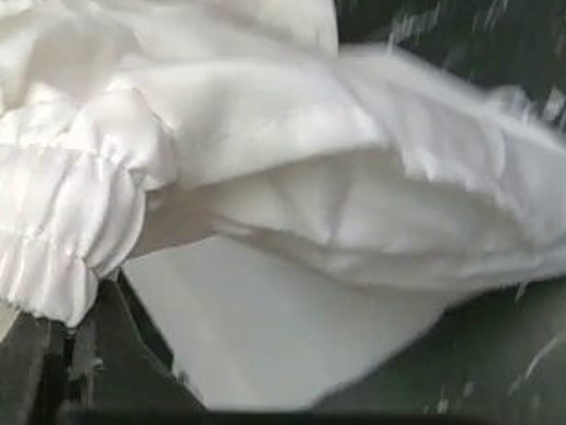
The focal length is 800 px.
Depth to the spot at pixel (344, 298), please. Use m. 0.376 m
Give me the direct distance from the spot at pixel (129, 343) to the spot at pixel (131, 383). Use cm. 1.5 cm
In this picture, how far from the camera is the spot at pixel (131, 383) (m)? 0.090 m
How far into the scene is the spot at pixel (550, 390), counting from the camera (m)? 0.351 m
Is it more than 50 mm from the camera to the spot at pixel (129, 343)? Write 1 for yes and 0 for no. 1
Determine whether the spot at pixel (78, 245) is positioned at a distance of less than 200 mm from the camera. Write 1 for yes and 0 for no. 1
